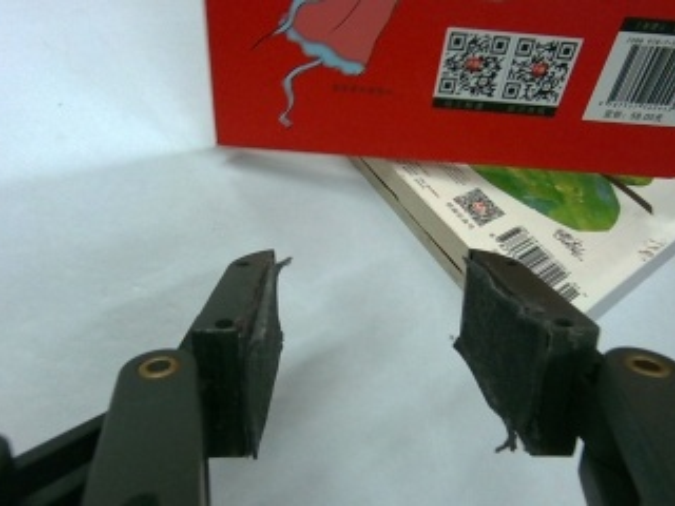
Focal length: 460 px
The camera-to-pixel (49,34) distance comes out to 0.189 meters.
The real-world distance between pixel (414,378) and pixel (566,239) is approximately 0.090 meters.
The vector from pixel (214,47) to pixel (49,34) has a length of 0.092 meters.
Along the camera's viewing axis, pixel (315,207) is 0.172 meters out.
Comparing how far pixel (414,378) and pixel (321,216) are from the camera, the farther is pixel (321,216).
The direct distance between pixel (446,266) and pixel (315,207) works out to 0.054 meters.
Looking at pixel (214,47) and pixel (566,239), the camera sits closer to pixel (214,47).
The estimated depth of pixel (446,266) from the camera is 0.171 meters.
